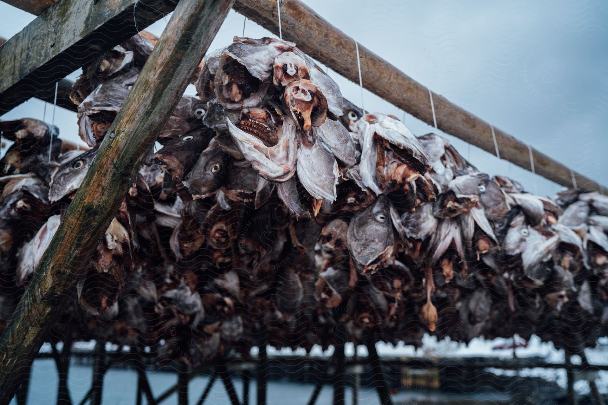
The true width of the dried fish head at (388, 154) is 17cm.
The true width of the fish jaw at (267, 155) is 14cm.
